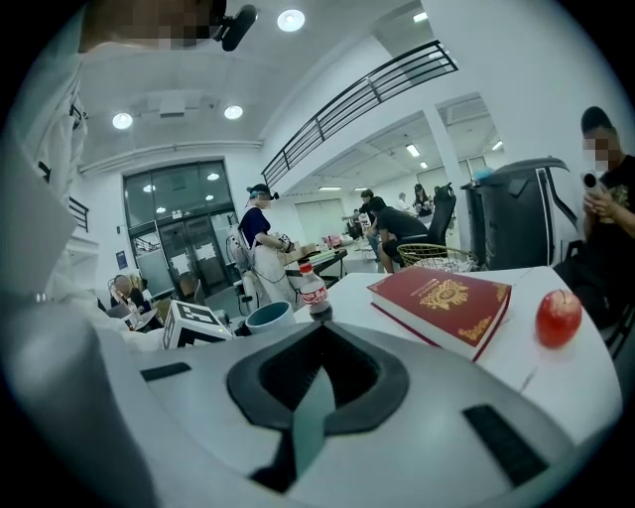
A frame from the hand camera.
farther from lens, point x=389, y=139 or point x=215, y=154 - Point x=215, y=154.
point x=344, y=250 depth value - 5.4 feet.
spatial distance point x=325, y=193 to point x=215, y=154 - 16.6 feet.
